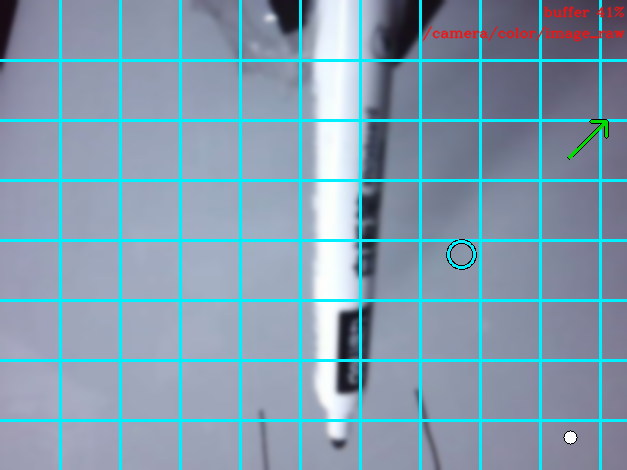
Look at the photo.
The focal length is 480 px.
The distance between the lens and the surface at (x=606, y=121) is 51.4 cm.
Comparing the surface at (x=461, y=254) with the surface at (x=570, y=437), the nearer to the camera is the surface at (x=570, y=437).
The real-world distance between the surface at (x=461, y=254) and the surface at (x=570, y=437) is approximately 14.9 cm.
